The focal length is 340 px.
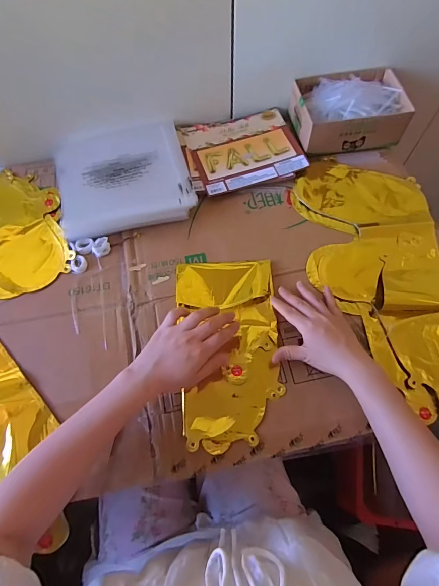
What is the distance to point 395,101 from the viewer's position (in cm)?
59.3

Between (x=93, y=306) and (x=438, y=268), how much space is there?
53.0 centimetres

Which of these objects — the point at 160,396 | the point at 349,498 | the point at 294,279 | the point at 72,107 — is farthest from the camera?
the point at 349,498

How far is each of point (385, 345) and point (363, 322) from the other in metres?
0.044

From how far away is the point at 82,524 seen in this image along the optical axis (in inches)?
25.66

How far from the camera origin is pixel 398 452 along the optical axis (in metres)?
0.386

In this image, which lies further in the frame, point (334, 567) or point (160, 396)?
point (160, 396)

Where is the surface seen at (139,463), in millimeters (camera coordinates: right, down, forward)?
(-102, 219, 433)

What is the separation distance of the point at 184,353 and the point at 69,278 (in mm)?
251

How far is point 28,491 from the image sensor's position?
32.4cm

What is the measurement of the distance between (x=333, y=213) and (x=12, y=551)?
610mm

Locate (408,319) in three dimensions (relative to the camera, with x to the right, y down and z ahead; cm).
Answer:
(27.1, 3.9, 48.4)

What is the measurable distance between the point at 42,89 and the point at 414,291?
0.667 m

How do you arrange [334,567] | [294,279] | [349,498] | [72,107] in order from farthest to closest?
1. [349,498]
2. [72,107]
3. [294,279]
4. [334,567]

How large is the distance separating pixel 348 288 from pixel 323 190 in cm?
18.6

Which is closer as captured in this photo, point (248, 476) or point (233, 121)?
point (248, 476)

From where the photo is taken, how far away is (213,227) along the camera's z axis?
57.2cm

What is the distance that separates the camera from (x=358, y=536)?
103.8 centimetres

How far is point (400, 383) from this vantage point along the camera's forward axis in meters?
0.463

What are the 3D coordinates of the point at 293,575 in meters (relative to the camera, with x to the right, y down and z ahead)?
(0.062, 0.237, 0.284)

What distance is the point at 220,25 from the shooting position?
1.848 ft

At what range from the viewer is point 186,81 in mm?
604
